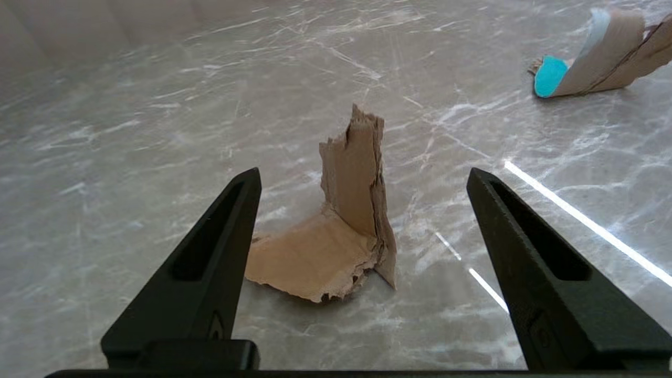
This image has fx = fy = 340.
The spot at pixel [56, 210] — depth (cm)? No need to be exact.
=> ~21 centimeters
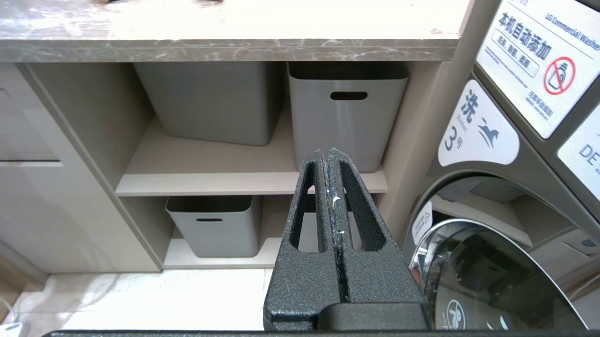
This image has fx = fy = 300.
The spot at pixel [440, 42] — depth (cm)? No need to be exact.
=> ~48 centimeters
